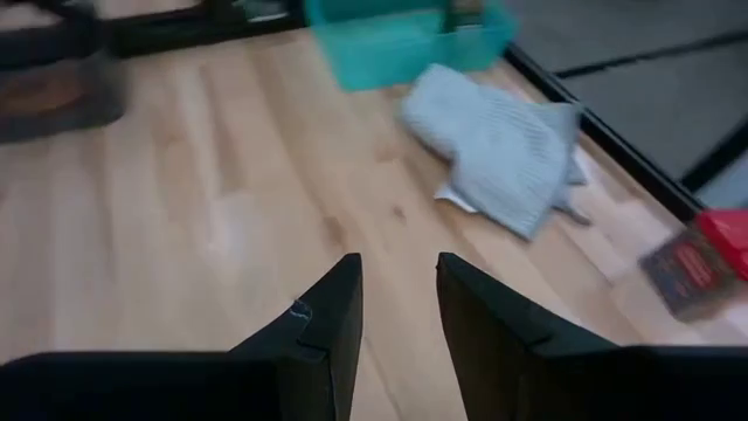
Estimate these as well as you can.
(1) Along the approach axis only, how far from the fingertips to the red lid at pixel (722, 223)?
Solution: Counting only the direction the gripper points, the red lid at pixel (722, 223) is ahead of the jaw tips by 18.0 cm.
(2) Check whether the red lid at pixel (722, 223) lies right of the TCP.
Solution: Yes
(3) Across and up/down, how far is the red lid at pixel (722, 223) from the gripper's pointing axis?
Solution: To center the red lid at pixel (722, 223) on the tool axis, the gripper moves 26.8 cm to the right and 6.1 cm down.
